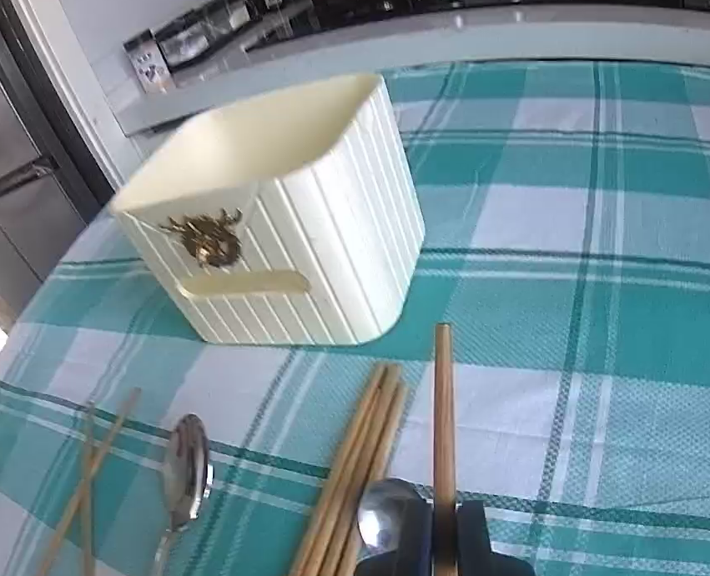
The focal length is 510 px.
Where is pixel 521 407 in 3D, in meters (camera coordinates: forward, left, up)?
(0.244, -0.084, -0.060)

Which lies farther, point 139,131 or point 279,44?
point 139,131

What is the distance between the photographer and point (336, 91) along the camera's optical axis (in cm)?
31.7

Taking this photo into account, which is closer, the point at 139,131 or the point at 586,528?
the point at 586,528

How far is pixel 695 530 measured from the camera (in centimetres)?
16.7

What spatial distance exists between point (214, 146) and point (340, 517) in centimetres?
26.8

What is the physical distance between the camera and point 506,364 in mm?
265

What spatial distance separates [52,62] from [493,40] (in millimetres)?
679

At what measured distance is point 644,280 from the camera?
0.275 metres

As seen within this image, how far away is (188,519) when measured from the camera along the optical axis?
256mm

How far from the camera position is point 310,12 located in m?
0.847

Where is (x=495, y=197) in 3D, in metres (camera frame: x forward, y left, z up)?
(0.375, -0.104, 0.070)

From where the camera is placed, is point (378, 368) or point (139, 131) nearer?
point (378, 368)

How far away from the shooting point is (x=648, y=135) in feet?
1.266

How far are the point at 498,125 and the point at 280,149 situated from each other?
21.7 centimetres

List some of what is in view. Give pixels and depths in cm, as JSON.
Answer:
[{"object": "spoon", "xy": [183, 468], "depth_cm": 26.5}, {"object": "box", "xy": [284, 235], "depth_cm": 25.4}]

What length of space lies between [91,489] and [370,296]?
0.759ft

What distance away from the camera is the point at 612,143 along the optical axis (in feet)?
1.274
